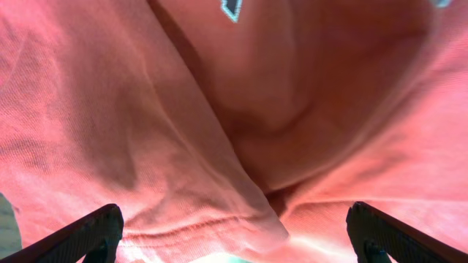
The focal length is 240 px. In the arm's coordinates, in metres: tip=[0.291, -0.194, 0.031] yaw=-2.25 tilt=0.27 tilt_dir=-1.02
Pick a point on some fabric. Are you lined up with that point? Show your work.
Fabric: pixel (325, 84)
Going straight down, the gripper lands at: (231, 202)
Offset right in the picture ≈ 0.050 m
Offset up in the picture ≈ 0.052 m
Picture right, in the arm's axes = (cos(yaw), sin(yaw)) = (cos(-2.25), sin(-2.25)) = (-0.628, -0.778)
Picture up, in the arm's axes = (-sin(yaw), cos(yaw)) = (0.778, -0.628)
Move = offset right × picture right + offset up × picture up = 0.050 × (-0.628, -0.778) + 0.052 × (0.778, -0.628) = (0.009, -0.072) m
Target = tip + move = (0.291, -0.194) + (0.009, -0.072) = (0.300, -0.266) m
Distance to move = √(0.009² + (-0.072)²) = 0.073 m
Lined up (within 0.02 m)? 0.073 ≥ 0.02, so no
